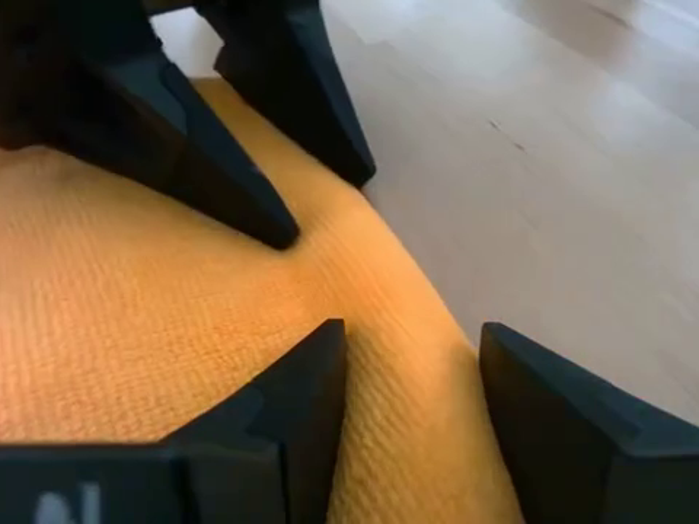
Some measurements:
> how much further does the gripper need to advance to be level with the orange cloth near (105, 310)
1.2 cm.
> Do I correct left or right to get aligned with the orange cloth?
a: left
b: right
a: left
